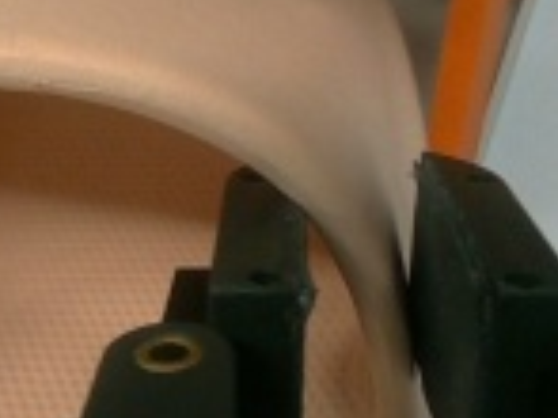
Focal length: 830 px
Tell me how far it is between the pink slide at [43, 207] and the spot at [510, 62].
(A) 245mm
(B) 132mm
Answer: (B)
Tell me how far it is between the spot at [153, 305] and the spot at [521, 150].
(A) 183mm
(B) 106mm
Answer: (B)
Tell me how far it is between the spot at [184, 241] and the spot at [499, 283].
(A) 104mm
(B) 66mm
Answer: (A)
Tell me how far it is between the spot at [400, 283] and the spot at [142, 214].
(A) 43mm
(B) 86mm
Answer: (B)
